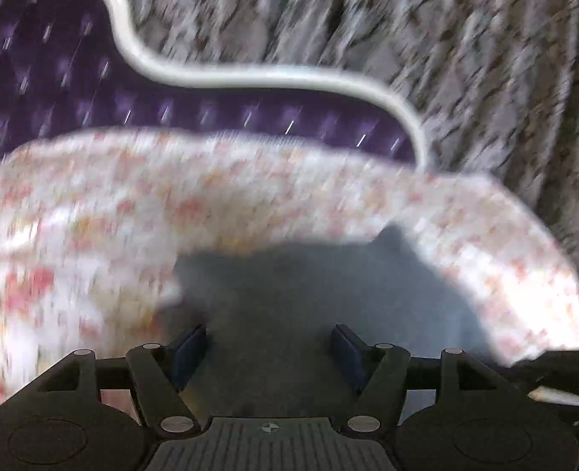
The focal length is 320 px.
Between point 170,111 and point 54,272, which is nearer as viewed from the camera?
point 54,272

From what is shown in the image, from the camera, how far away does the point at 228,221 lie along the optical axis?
1.111 ft

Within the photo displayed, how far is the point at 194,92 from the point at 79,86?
269mm

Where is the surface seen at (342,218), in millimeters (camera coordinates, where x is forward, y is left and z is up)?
(397, -67, 22)

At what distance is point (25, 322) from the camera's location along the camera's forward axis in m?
0.147

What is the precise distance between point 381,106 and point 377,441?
31.32 inches

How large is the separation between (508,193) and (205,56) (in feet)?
2.954

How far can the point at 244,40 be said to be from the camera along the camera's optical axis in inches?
24.82

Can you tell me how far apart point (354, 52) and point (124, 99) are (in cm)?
56.1

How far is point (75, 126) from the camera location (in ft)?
1.813

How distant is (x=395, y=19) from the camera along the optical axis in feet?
1.994

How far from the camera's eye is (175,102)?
633 millimetres

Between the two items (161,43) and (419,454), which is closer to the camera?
(419,454)

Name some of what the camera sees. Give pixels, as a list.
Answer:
- small grey cloth [316,281]

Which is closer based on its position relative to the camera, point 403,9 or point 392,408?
point 392,408

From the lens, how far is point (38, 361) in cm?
13.0

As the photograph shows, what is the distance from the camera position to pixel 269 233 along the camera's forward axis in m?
0.329

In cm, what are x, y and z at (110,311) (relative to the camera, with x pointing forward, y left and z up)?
(19.0, 12.4, -5.2)
